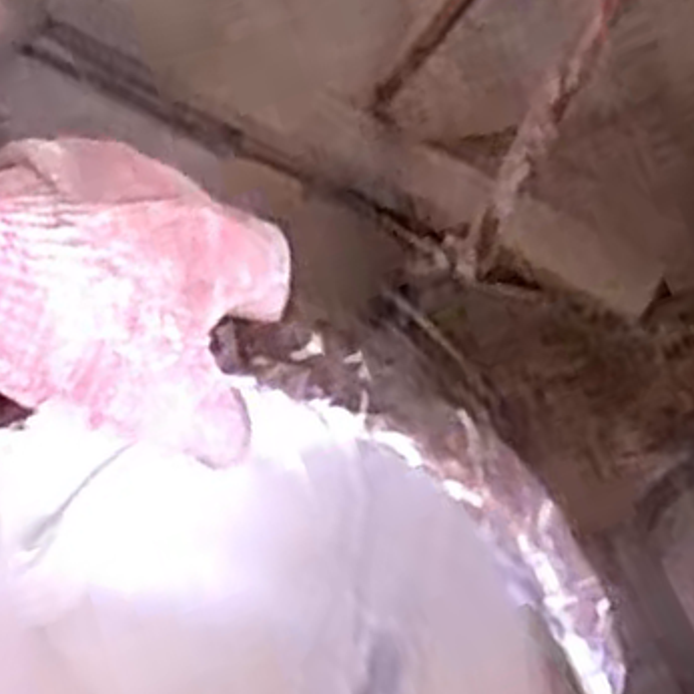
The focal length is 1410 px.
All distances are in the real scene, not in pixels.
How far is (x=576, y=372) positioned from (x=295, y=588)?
0.896 m

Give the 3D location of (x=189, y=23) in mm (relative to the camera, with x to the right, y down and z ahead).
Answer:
(-245, -507, 2159)

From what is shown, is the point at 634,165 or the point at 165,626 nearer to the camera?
the point at 165,626

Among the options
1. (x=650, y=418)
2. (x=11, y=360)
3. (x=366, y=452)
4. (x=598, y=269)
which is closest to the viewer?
(x=11, y=360)

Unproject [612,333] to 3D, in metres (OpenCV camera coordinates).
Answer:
(0.296, -0.017, 1.624)

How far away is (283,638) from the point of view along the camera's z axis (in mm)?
785

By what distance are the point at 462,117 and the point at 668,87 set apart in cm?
28.2

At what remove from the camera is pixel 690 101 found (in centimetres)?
185.0

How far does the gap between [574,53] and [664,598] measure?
493mm

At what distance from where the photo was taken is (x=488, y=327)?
5.461 ft

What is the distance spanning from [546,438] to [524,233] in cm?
35.3

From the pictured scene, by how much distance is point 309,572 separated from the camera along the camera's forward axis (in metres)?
0.785

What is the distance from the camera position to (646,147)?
183.6cm

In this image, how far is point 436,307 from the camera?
168.3 cm

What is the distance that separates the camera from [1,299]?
0.426 metres

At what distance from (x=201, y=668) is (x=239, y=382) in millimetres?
354

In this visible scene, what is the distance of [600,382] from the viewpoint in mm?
1612

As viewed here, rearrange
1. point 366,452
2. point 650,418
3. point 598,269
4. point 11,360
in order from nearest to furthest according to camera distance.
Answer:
point 11,360 → point 366,452 → point 650,418 → point 598,269

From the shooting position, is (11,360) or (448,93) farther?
(448,93)

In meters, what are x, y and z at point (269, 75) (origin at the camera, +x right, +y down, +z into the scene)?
(-0.118, -0.419, 2.144)

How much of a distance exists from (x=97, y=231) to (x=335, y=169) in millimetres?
1264

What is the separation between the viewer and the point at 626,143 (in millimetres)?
1856

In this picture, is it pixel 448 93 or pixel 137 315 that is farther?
pixel 448 93
